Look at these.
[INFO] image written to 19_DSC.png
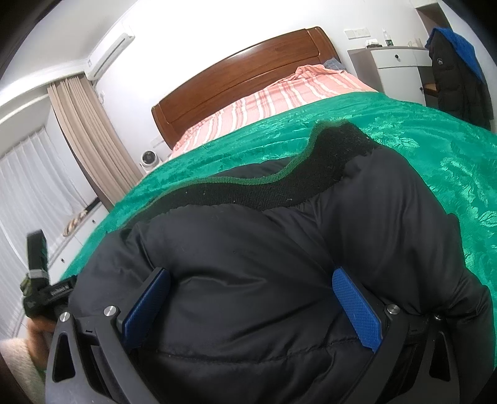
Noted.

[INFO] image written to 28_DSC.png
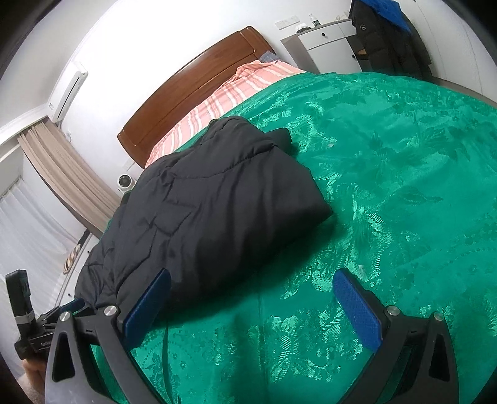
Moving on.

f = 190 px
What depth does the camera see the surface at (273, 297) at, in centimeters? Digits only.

13.7

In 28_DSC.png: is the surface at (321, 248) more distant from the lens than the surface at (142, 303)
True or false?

true

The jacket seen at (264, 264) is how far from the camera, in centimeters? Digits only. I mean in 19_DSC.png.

10.2

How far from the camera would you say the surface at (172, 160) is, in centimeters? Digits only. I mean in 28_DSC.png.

21.0

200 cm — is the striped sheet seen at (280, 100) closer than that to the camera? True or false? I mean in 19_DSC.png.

true

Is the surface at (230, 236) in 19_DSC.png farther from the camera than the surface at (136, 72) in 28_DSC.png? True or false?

false

